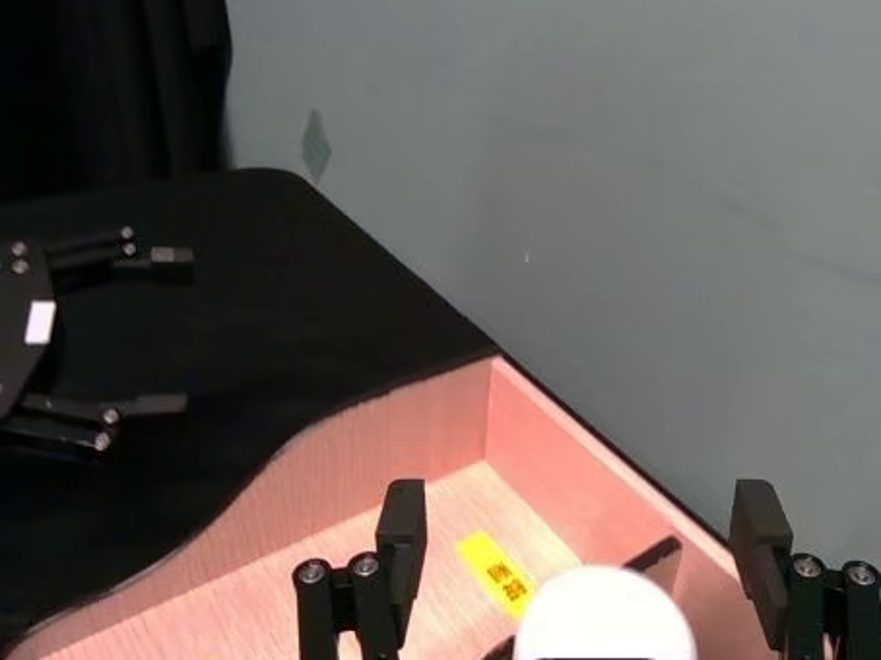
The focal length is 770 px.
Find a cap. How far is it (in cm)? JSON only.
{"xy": [602, 622], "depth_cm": 14.8}
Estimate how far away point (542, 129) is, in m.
0.477
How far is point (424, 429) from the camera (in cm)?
30.6
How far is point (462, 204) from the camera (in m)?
0.575
